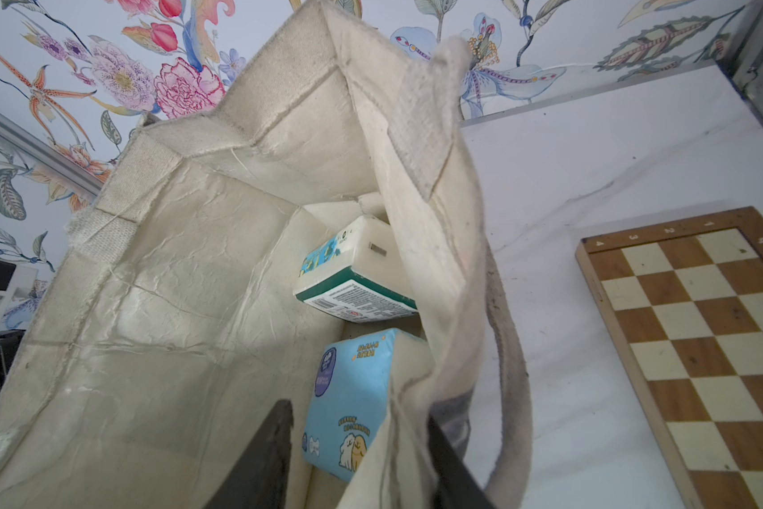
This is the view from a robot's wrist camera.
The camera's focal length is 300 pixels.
closer to the fingertips — the cream canvas bag @ (173, 337) or the light blue pack? -> The light blue pack
Is the end effector offset to the left relative to the wooden chessboard @ (688, 279)? -> Yes
Which way in the image, up or down, should the robot move the light blue pack to put it at the wooden chessboard @ (688, 279)? -> Up
